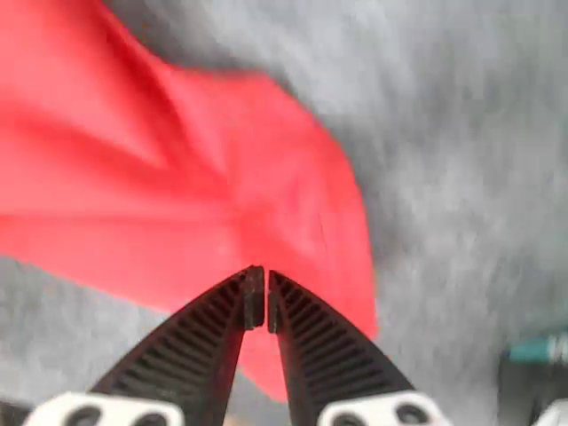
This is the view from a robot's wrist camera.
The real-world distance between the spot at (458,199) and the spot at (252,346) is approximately 13.4 cm.
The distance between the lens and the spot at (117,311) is 21.9 cm.
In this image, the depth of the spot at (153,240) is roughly 19.5 cm.
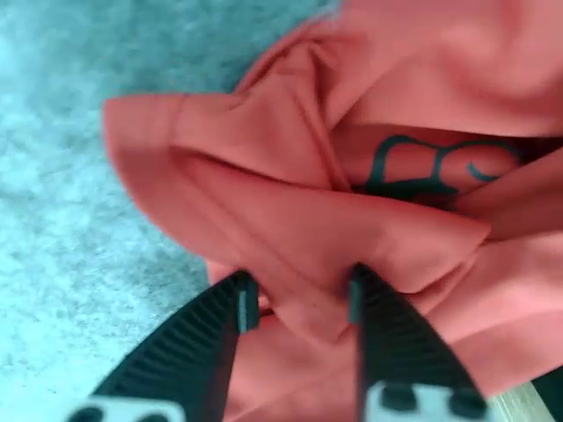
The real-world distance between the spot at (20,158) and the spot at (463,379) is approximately 13.4 cm.
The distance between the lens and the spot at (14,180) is 12.8 cm.
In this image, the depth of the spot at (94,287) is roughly 16.3 cm.
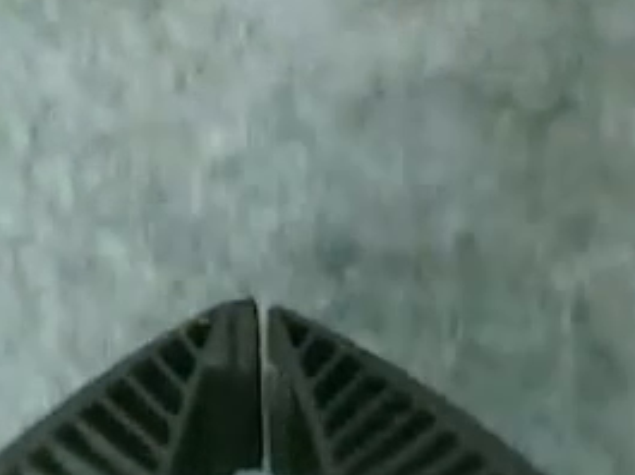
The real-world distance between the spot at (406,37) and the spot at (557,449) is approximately 6.8 cm.
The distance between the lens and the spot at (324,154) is 16.9 cm.
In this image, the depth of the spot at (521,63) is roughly 17.3 cm.
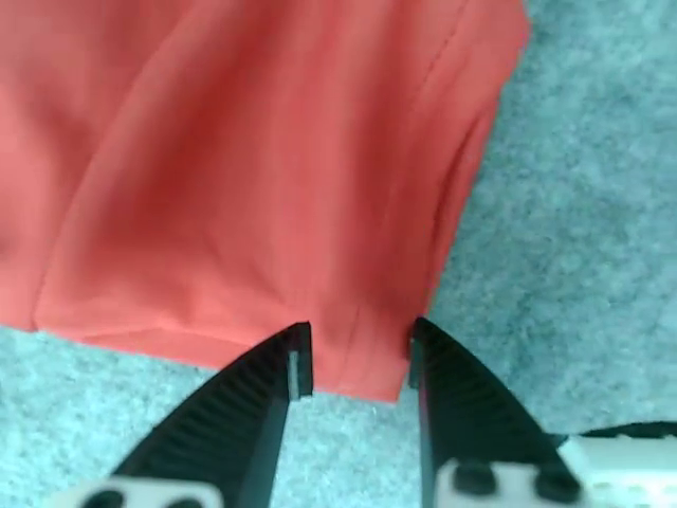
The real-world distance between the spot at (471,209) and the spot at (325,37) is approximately 5.8 cm.
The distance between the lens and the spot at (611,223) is 13.1 cm.
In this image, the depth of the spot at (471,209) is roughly 13.0 cm.
